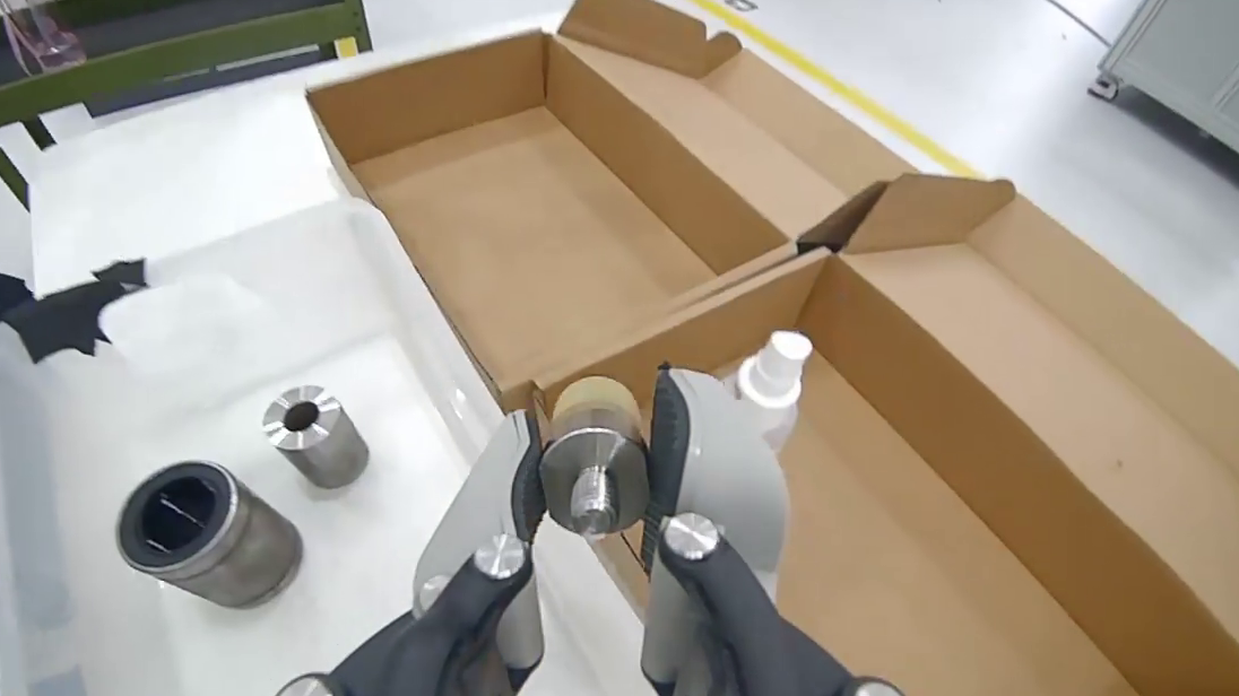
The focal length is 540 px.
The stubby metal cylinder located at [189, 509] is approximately 5.3 centimetres in width.
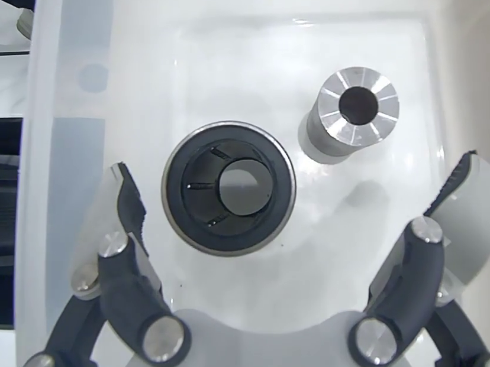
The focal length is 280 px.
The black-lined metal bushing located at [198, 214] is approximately 5.0 centimetres in width.
